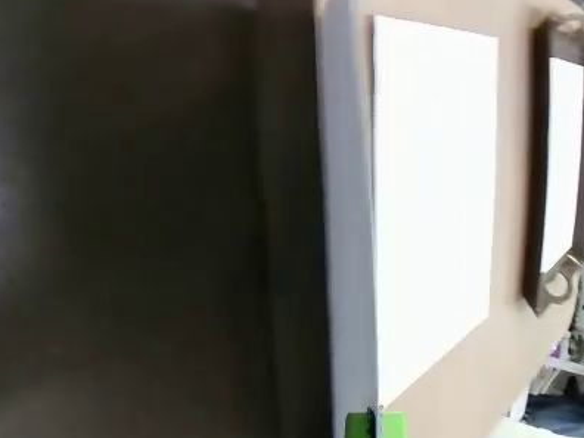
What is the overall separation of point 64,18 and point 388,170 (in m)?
0.24

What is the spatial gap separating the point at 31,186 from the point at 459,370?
1.519 feet

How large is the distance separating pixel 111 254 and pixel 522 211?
0.52 meters

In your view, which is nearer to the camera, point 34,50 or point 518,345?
point 34,50

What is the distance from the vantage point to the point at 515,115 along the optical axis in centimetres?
54.6

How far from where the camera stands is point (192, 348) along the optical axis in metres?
0.25

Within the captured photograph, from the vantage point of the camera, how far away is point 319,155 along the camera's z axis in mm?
263

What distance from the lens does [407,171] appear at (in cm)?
38.5

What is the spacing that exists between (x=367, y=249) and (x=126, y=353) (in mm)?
190

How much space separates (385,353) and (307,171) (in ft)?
0.63

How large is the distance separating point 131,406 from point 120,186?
9.8 centimetres

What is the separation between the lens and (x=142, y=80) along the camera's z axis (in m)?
0.21

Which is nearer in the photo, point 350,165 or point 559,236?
point 350,165

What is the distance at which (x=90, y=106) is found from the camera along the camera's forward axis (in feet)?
0.65

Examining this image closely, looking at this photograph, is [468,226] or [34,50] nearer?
[34,50]

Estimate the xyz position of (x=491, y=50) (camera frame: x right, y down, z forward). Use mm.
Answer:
(188, -167, 475)

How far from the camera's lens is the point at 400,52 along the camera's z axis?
0.36 metres

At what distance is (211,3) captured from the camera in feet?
0.76

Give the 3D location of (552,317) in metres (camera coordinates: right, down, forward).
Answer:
(0.435, 0.160, 0.808)

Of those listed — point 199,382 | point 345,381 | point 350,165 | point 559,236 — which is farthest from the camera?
point 559,236

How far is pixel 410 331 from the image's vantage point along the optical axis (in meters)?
0.42

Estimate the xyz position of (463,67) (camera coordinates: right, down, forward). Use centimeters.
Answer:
(14.6, -13.5, 43.5)

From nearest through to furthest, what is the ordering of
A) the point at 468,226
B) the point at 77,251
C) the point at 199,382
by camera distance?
the point at 77,251 → the point at 199,382 → the point at 468,226
